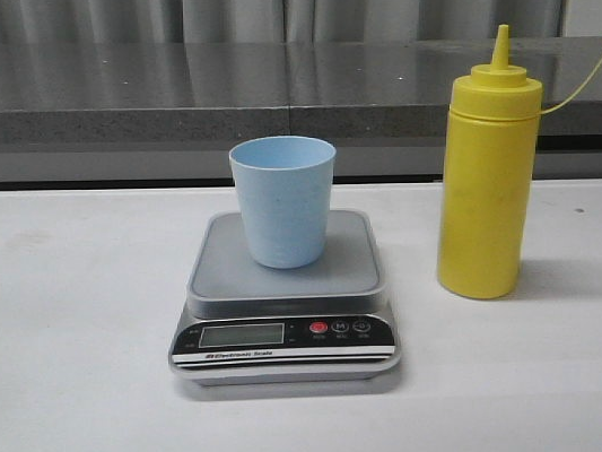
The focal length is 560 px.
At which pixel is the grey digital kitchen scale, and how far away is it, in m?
(246, 321), 0.377 m
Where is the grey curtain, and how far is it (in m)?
(10, 0), 1.264 m
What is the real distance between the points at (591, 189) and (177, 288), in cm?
47.6
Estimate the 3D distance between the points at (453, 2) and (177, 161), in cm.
86.3
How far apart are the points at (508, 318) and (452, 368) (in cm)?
7.8
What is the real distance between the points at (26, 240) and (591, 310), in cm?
51.2
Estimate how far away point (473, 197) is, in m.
0.402
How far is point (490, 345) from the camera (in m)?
0.384
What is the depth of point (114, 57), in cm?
122.6
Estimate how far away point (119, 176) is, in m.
0.672
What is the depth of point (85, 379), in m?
0.356
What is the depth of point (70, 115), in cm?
62.7
